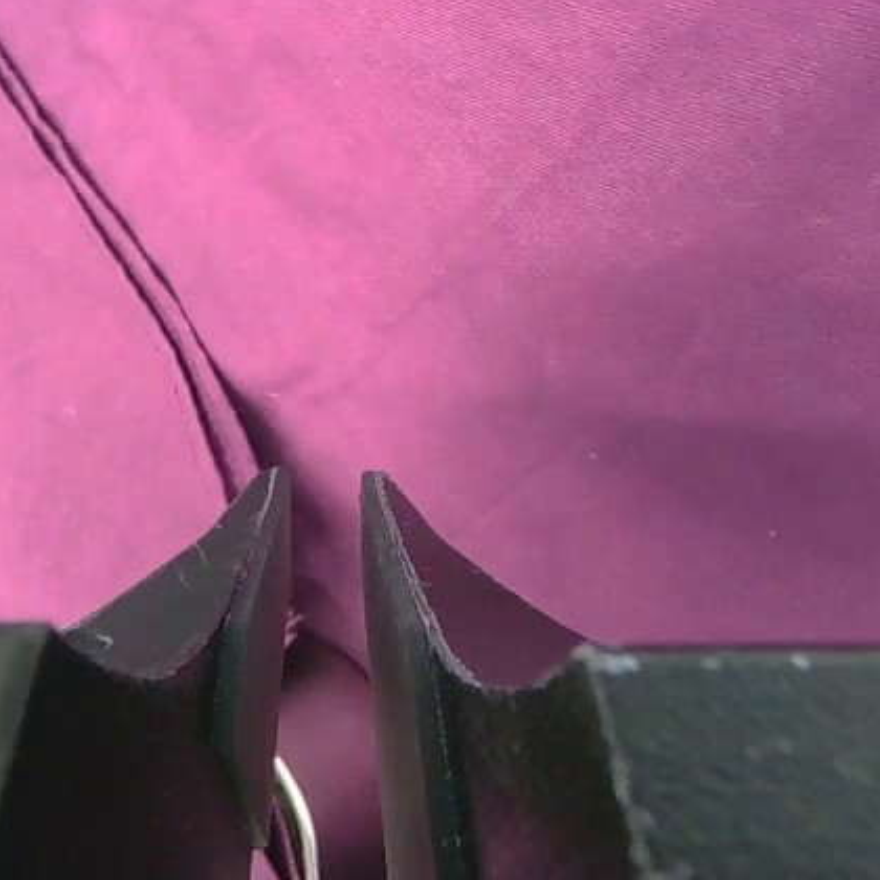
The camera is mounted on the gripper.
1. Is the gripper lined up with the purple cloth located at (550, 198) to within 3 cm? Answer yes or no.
No.
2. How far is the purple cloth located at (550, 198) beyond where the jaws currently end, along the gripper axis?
5.1 cm.
